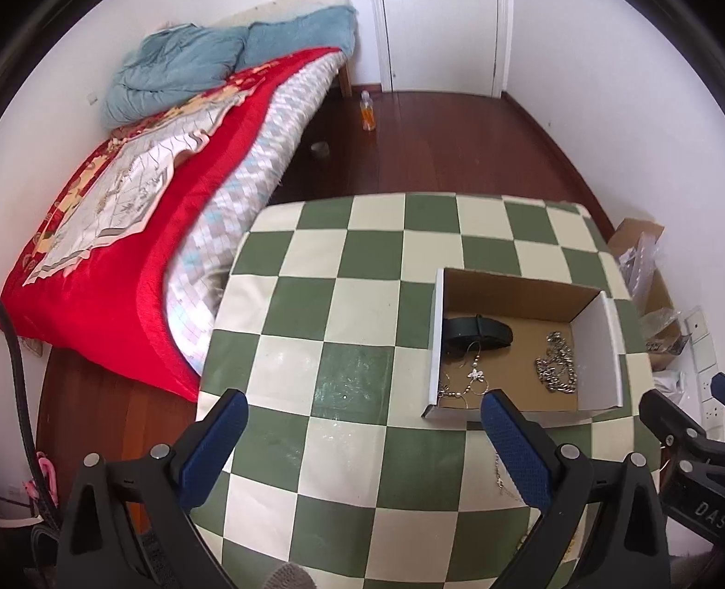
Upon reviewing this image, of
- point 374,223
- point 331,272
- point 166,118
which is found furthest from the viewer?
point 166,118

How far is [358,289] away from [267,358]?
0.13 metres

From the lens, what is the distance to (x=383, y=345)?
0.960 ft

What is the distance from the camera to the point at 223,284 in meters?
0.39

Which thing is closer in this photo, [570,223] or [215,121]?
[570,223]

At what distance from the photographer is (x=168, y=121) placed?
2.949ft

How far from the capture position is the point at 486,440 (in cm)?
22.8

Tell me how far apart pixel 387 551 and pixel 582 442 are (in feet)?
0.76

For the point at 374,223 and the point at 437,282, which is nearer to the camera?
the point at 437,282

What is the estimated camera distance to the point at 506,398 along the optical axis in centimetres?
9.2

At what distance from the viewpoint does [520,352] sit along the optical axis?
0.877 ft

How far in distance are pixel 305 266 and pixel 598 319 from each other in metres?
0.35

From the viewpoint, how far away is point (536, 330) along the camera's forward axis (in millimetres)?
276

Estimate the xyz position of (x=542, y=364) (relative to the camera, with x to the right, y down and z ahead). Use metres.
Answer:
(0.194, 0.073, 0.255)

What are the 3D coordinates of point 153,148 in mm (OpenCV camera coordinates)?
(-606, -436, 577)

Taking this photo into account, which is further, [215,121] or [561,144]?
[561,144]

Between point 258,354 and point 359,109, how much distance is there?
187.1 centimetres

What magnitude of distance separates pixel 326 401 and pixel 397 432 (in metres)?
0.08

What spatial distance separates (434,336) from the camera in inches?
8.53

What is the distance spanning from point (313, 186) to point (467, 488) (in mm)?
1230

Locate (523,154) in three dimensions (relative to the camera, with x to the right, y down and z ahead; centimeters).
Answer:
(86.9, -77.5, 123.0)

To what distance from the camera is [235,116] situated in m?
0.61

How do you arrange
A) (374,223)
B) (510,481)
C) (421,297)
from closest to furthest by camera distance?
(510,481) → (421,297) → (374,223)
